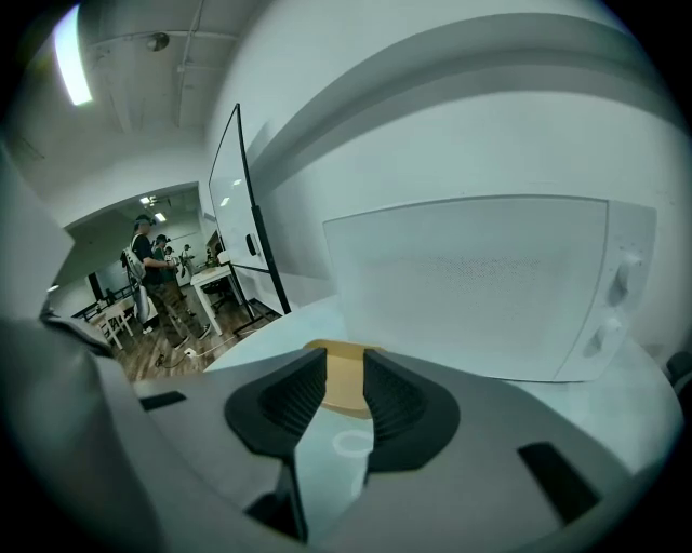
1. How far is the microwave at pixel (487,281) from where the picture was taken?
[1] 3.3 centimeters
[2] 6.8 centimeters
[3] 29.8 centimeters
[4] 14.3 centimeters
[4]
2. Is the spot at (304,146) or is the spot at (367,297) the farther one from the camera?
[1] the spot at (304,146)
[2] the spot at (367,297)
[1]
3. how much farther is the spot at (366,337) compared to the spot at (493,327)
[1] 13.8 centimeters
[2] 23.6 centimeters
[1]
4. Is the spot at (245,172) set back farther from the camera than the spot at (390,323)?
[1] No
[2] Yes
[2]
